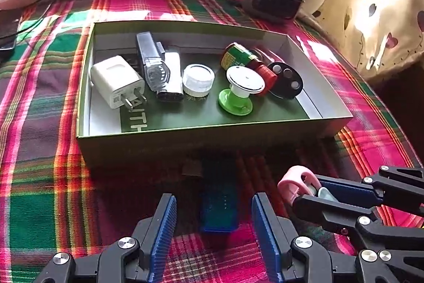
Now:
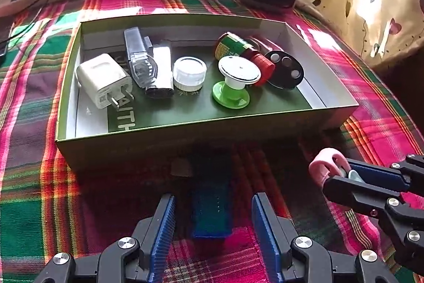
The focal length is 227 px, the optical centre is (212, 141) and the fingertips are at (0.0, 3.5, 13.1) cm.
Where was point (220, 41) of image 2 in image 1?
[227, 51]
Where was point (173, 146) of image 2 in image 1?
[183, 148]
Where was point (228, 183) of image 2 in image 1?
[233, 184]
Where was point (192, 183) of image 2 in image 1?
[202, 184]
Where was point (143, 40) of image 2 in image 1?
[155, 45]
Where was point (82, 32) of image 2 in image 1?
[94, 33]
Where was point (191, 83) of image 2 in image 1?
[200, 89]
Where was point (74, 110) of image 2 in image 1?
[88, 108]
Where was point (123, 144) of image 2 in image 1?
[137, 145]
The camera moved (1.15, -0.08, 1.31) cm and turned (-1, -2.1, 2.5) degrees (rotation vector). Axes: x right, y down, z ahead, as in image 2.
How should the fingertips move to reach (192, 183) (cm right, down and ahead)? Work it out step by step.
In image 1: (202, 184)
Lens distortion: small
Corrected for the turn = (202, 184) rotated by (1, 2.1, -2.5) degrees = (212, 180)
Parallax in x = 212 - 192 = 20 px
Pixels from centre = 212 - 212 = 0 px
Depth = (focal length · move right - pixels from centre · move ahead) / parallax = (227 · 1.15 - 0 · 1.31) / 20 = (261.05 - 0) / 20 = 261.05 / 20 = 13.1 cm
Right of the camera = (x - centre x) · depth / focal length = (192 - 212) · 13.1 / 227 = -1.2 cm
Down from the camera = (y - centre y) · depth / focal length = (183 - 141) · 13.1 / 227 = 2.4 cm
Offset = (right, down, depth) - fingertips = (-1.2, 2.4, 13.1) - (0.0, 3.5, 13.1) = (-1.2, -1.1, 0.0) cm
Between the fingers? yes
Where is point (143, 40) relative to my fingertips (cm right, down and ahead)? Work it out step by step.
In image 1: (155, 45)
Lens distortion: too large to triangulate
Depth by eye ≈ 17.3 cm
Right of the camera ≈ -5.9 cm
Down from the camera ≈ -8.6 cm
Offset = (right, down, depth) - fingertips = (-5.9, -8.6, 17.3) - (0.0, 3.5, 13.1) = (-5.9, -12.1, 4.2) cm
Between the fingers? no
